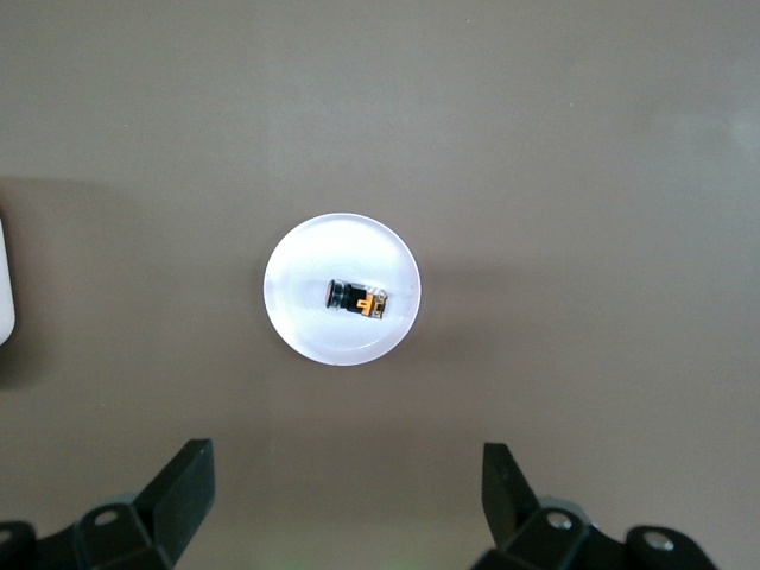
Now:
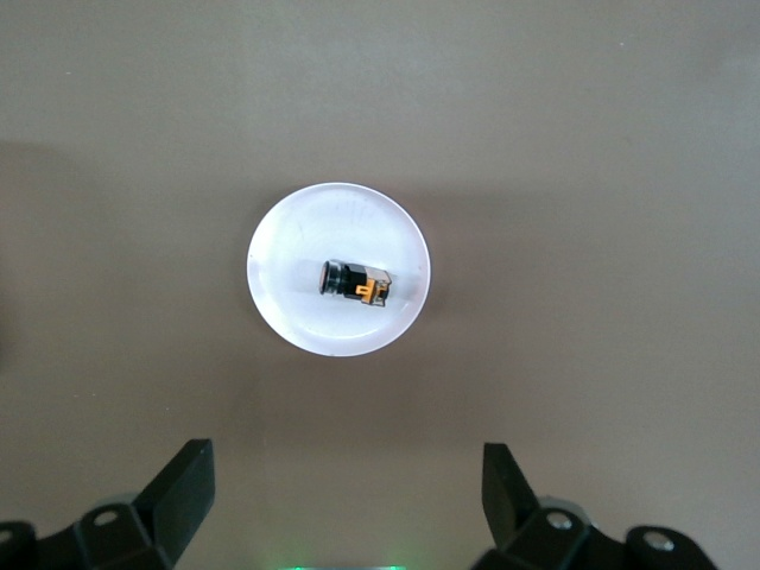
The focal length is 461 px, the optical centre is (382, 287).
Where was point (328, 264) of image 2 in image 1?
[333, 281]
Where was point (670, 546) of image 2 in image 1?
on the gripper
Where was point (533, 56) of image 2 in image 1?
[501, 113]
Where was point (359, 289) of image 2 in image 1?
[359, 302]
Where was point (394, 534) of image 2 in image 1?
[391, 545]
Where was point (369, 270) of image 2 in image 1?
[369, 287]
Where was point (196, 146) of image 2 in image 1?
[225, 184]
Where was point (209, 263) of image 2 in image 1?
[231, 282]
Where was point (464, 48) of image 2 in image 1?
[446, 106]
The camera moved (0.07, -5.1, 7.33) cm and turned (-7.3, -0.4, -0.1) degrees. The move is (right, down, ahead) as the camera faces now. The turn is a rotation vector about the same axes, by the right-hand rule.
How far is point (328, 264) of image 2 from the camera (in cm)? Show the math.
Match in image 1: (333, 281)
Lens distortion: small
Corrected for the turn = (333, 281) rotated by (7.3, 0.4, 0.1) degrees = (336, 222)
Parallax in y = 222 - 264 = -42 px
Pixels from centre = 222 - 287 = -65 px
Depth = (focal length * move down - pixels from centre * move ahead) / parallax = (461 * (-5.1) - (-65) * 7.33) / (-42) = (-2351.1 - (-476.45)) / (-42) = -1874.65 / (-42) = 44.6 cm
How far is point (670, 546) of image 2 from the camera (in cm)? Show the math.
Match in image 1: it moves with the camera, so can't triangulate
Depth: about 9.4 cm
